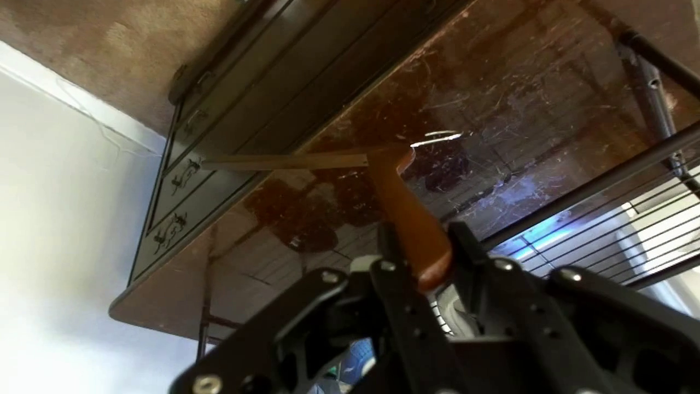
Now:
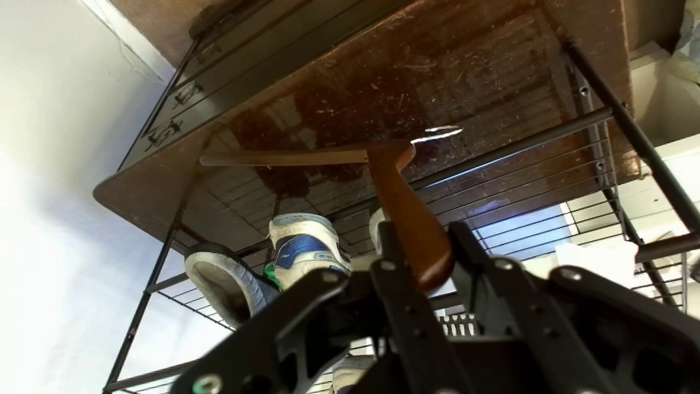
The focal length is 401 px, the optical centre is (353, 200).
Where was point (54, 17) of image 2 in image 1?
[26, 119]
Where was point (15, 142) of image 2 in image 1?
[14, 267]
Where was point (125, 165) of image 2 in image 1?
[136, 273]
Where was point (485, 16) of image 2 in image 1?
[522, 30]
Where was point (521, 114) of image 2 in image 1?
[576, 123]
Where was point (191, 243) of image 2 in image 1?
[226, 333]
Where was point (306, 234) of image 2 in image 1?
hidden
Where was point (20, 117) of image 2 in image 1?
[15, 239]
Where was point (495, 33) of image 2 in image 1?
[536, 44]
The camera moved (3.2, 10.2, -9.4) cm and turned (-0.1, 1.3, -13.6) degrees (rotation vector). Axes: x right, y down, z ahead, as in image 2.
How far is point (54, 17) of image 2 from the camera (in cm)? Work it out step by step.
Same point in image 1: (26, 119)
Lens distortion: small
With the camera's turn undone = (26, 119) rotated by (0.1, -1.3, 13.6) degrees = (40, 40)
Shift in y = 40 - 17 = 23 px
Pixels from centre = 40 - 200 = -160 px
Depth = (focal length * move down - pixels from centre * move ahead) / shift = (401 * 10.2 - (-160) * (-9.4)) / 23 = (4090.2 - 1504) / 23 = 2586.2 / 23 = 112.4 cm
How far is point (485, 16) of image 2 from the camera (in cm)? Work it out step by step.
Same point in image 1: (522, 30)
Lens distortion: small
With the camera's turn undone = (522, 30) rotated by (0.1, -1.3, 13.6) degrees = (546, 74)
Shift in x = 546 - 485 = 61 px
Pixels from centre = 546 - 353 = 193 px
Depth = (focal length * move right - pixels from centre * move ahead) / shift = (401 * 3.2 - 193 * (-9.4)) / 61 = (1283.2 - (-1814.2)) / 61 = 3097.4 / 61 = 50.8 cm
